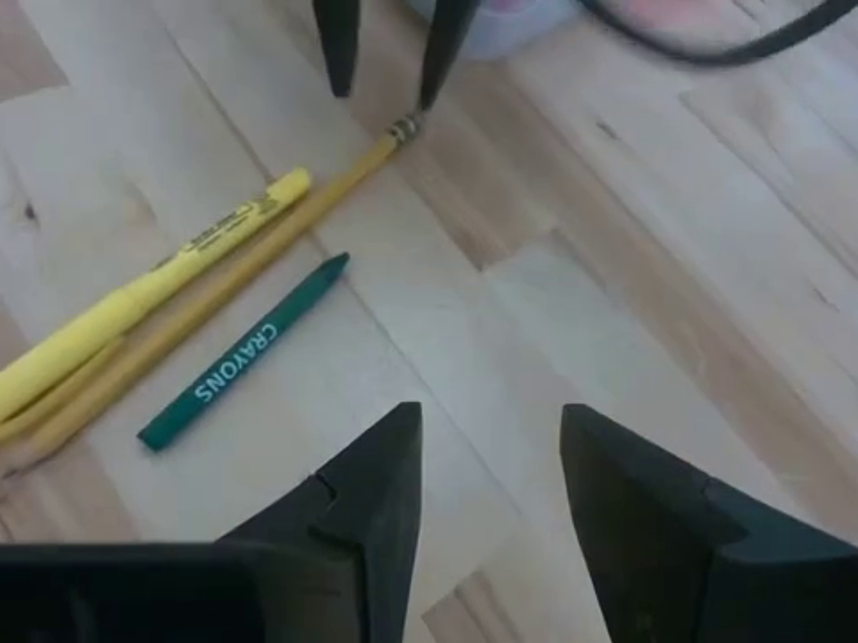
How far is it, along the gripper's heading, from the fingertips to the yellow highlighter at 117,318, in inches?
2.9 inches

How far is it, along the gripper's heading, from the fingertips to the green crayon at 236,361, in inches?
2.8 inches

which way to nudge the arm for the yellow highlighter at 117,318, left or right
left

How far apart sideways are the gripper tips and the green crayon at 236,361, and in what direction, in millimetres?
left 74 millimetres

